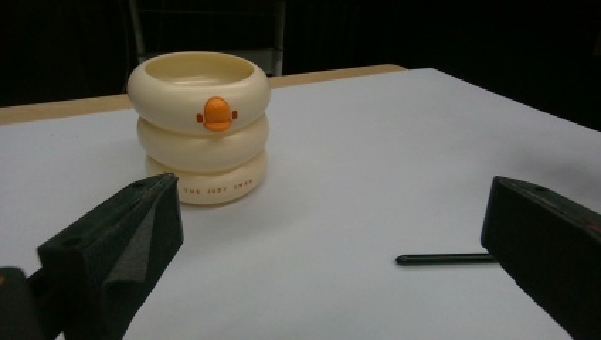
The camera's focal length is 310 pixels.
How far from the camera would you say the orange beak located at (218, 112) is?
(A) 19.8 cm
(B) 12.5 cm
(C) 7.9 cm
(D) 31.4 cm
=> A
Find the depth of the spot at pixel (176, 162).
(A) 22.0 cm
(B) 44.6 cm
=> A
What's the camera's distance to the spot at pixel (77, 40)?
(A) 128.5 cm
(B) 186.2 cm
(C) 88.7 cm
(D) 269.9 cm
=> A
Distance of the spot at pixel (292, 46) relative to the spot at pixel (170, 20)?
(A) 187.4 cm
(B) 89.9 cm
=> B
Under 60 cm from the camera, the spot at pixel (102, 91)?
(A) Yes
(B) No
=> B
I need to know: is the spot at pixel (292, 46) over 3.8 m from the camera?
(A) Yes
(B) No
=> B
